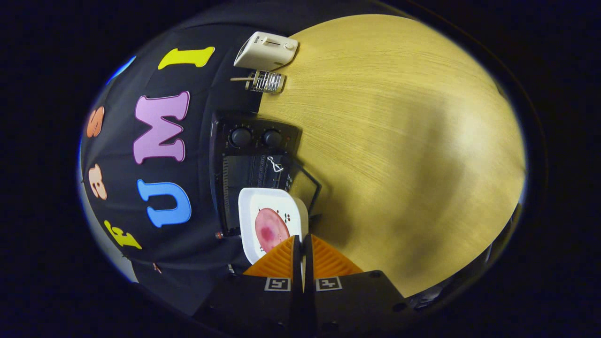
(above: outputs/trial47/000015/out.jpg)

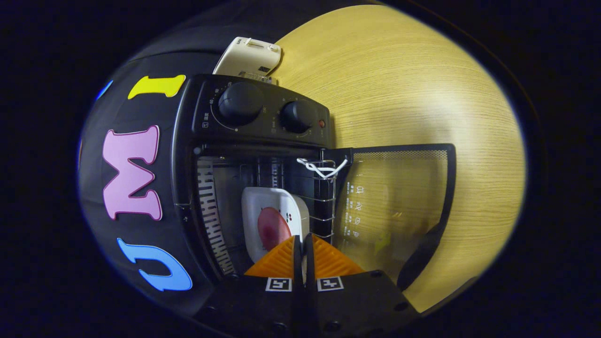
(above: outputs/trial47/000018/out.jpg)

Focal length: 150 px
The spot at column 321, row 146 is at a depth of 0.179 metres.
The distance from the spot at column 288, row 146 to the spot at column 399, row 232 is 0.174 metres.
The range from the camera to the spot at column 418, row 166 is 0.134 metres.
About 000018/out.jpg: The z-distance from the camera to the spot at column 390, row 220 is 0.151 metres.
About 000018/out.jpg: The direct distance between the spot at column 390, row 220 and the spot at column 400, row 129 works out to 0.126 metres.
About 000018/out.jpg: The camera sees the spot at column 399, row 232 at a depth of 0.140 metres.
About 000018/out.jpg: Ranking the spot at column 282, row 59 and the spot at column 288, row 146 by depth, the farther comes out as the spot at column 282, row 59.
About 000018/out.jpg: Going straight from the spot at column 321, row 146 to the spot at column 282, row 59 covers 0.382 metres.
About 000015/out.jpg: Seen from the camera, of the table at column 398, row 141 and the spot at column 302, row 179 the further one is the spot at column 302, row 179.
